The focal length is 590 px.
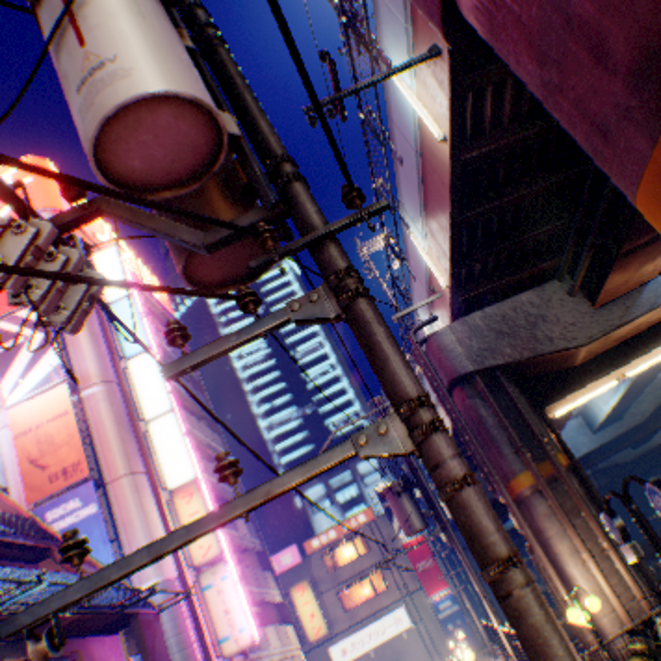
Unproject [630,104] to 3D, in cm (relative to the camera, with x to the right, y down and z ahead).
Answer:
(208, -157, 390)

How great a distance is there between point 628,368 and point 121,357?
2287cm

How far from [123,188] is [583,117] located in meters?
3.43

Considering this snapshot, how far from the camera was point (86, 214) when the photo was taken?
14.0ft

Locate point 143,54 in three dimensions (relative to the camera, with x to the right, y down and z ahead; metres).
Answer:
(-1.03, -1.56, 3.44)

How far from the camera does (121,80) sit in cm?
333

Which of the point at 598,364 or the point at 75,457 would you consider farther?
the point at 75,457

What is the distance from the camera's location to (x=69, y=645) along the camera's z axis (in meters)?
16.4

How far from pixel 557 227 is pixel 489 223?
1.79 meters

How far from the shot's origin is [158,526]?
2446 cm

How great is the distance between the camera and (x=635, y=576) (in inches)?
506

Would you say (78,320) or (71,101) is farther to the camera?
(78,320)

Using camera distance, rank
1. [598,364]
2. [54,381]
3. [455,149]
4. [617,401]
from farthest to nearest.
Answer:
[617,401], [54,381], [598,364], [455,149]

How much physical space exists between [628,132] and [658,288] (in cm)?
1266

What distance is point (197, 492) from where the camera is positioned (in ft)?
85.2

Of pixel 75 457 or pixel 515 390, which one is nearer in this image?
pixel 515 390

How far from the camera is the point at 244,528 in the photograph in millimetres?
35456

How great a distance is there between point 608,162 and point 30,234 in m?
4.13

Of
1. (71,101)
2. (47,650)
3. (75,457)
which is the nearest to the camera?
(47,650)

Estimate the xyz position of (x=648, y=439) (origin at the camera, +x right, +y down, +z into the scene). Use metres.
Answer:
(32.57, 11.04, 57.80)

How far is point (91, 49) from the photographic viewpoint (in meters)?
3.50

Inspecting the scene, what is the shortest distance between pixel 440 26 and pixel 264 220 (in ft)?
11.5

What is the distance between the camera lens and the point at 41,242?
3.83 metres
